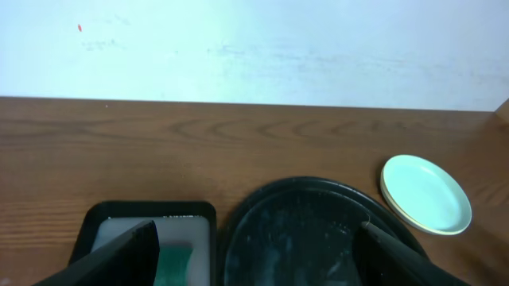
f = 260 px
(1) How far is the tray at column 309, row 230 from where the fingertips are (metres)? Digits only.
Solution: 0.384
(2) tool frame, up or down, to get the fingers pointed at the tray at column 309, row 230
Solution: down
